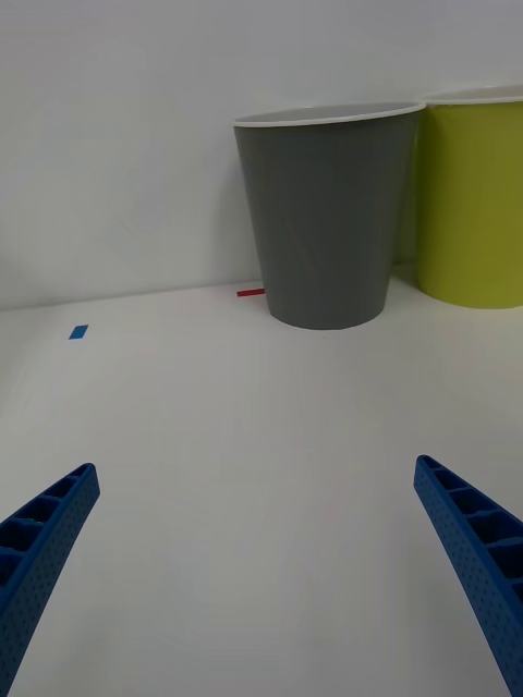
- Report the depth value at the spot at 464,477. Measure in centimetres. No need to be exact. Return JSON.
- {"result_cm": 32}
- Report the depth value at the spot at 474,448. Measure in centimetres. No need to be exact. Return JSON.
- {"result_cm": 34}
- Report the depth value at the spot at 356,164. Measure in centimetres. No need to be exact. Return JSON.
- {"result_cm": 41}
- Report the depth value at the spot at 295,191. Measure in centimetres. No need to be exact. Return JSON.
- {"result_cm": 42}
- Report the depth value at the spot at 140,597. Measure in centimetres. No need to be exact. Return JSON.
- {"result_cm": 26}
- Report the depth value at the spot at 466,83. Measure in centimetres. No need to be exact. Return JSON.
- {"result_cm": 55}
